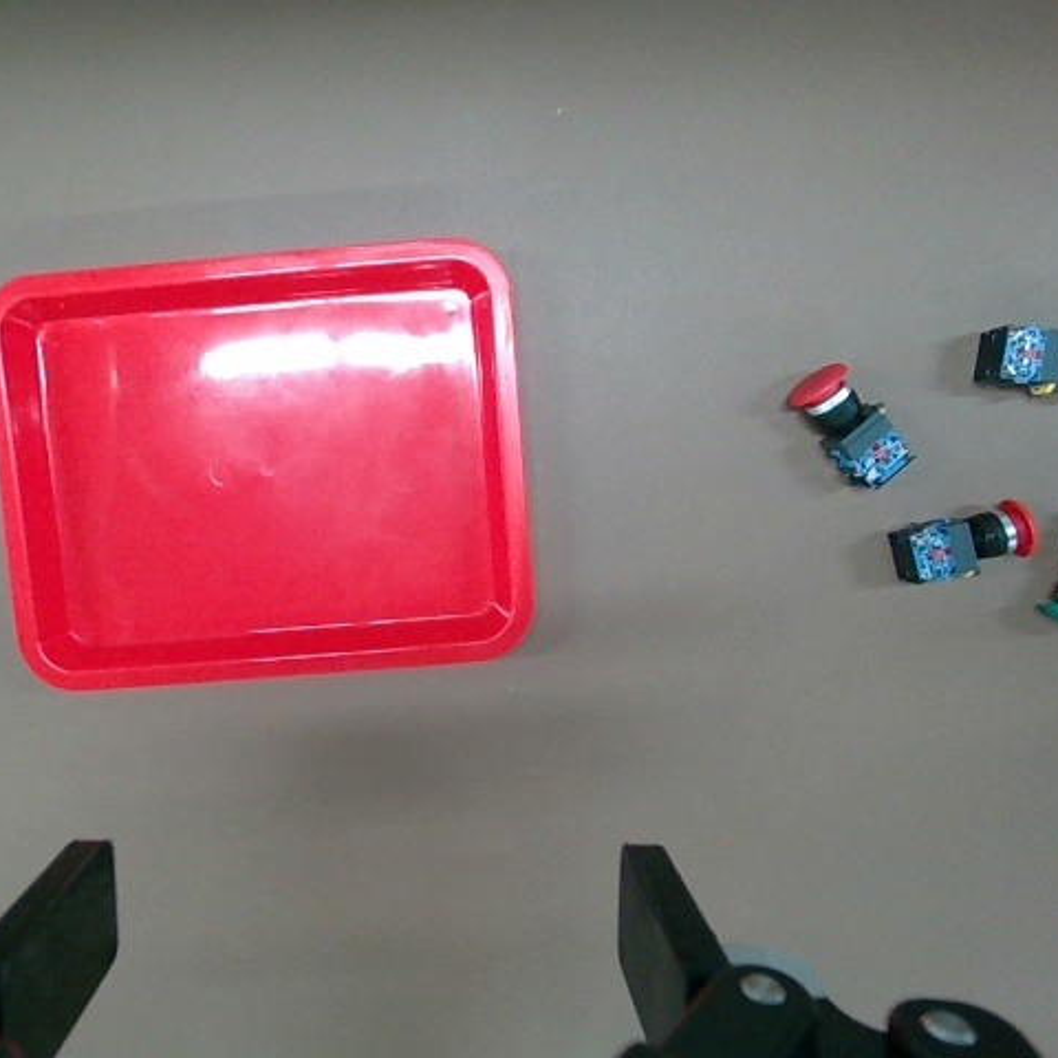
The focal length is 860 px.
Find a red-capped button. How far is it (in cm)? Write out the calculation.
Pixel: (825, 380)
Endpoints: (793, 404), (846, 369)
Apparent size = √((846 - 793)² + (404 - 369)²) = 64 px
True size ≈ 3.7 cm
Distance = focal length · true size / apparent size = 860 · 3.7 / 64 = 49.7 cm
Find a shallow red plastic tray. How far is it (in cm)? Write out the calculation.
Pixel: (263, 457)
Endpoints: (1, 487), (522, 444)
Apparent size = √((522 - 1)² + (487 - 444)²) = 523 px
True size ≈ 32.9 cm
Distance = focal length · true size / apparent size = 860 · 32.9 / 523 = 54.1 cm
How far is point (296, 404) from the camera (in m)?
0.556
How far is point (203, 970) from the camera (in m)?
0.599
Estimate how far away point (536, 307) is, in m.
0.550
